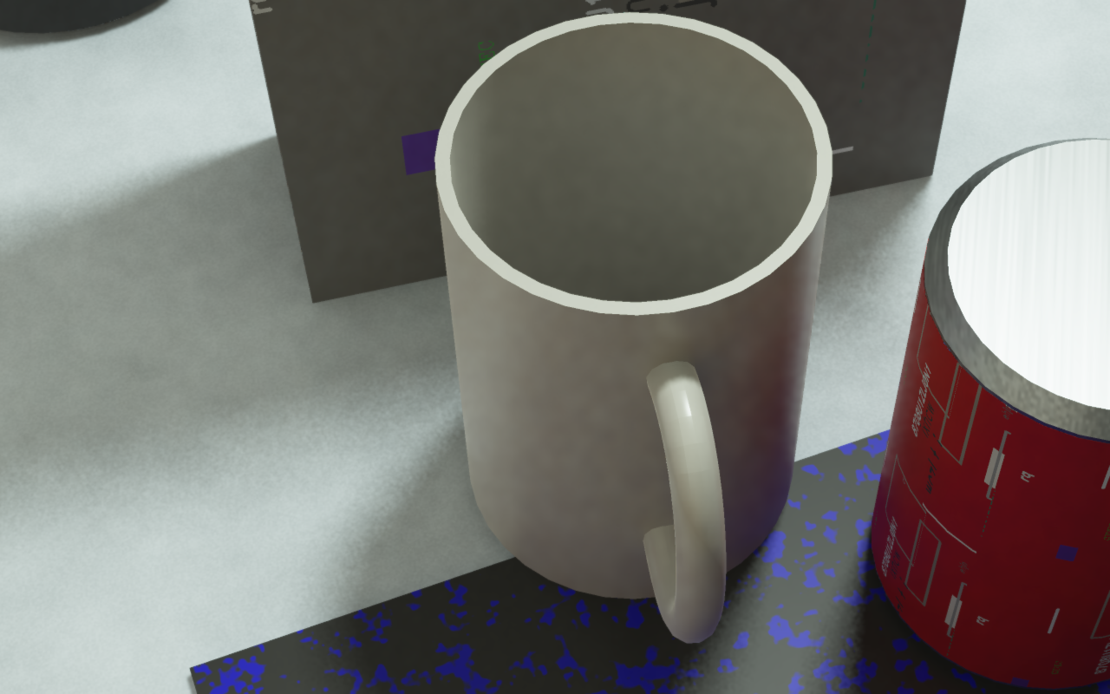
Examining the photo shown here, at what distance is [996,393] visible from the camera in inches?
14.81

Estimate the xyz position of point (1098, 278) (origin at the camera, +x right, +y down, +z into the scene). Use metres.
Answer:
(0.104, -0.013, 0.386)

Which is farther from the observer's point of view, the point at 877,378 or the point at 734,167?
the point at 877,378

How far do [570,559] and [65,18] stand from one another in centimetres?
23.3

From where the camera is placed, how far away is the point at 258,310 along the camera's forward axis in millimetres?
528

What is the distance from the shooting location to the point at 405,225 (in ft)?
1.678

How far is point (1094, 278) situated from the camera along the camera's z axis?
1.267ft

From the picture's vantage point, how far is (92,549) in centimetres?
48.8

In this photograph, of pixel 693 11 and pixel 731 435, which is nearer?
pixel 731 435

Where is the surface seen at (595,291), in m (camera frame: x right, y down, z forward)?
(0.010, -0.014, 0.501)

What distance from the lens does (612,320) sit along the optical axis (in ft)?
1.258

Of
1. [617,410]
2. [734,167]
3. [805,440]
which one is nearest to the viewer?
[617,410]

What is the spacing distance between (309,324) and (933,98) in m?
0.172

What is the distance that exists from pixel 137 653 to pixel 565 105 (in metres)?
0.162

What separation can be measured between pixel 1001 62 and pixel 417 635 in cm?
24.0

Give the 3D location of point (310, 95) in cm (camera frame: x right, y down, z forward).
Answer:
(-5.6, -5.8, 46.6)

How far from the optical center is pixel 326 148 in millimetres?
482

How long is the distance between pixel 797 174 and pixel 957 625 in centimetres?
10.5

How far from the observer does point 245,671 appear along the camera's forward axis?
46.4 centimetres

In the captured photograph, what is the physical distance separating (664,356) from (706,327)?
11mm

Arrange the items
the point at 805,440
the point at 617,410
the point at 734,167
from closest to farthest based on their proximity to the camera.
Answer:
the point at 617,410, the point at 734,167, the point at 805,440

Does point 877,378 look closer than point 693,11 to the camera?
No

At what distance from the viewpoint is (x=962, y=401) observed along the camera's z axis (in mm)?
388
